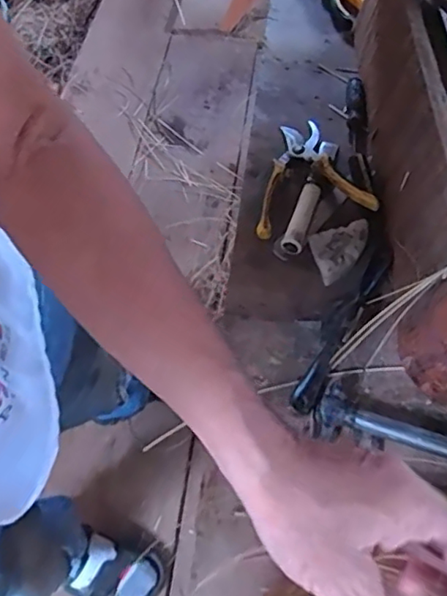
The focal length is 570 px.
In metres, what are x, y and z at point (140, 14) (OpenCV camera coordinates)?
(-0.310, -1.056, 2.017)

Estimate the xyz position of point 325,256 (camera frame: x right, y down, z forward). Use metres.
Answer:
(0.114, -0.048, 0.620)

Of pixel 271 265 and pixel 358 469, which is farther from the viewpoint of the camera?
pixel 271 265

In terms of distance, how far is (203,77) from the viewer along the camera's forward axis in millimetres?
1770

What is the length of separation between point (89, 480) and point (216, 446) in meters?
1.01

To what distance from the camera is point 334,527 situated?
310mm

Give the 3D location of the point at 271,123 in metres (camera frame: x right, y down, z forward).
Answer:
(0.066, -0.237, 0.740)

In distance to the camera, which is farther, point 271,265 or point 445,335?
point 271,265

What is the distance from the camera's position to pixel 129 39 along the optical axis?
198.6 cm

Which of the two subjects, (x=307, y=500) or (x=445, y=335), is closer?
(x=307, y=500)

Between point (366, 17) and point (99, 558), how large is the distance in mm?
1044

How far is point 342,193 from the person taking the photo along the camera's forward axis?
68.1 centimetres

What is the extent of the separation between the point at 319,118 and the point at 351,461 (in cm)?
52.6

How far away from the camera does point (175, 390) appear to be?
342 millimetres

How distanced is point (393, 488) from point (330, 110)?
55.1cm

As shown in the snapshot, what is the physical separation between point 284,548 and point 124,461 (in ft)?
3.31

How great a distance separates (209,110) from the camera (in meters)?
1.71

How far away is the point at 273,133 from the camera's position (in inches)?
28.38

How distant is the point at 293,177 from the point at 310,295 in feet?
0.54

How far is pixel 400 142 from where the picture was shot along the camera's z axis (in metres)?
0.61

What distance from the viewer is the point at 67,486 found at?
126.1cm

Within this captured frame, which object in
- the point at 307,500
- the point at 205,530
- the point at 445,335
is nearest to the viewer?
the point at 307,500

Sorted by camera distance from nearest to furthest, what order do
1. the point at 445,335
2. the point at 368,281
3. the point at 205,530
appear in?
the point at 445,335, the point at 205,530, the point at 368,281
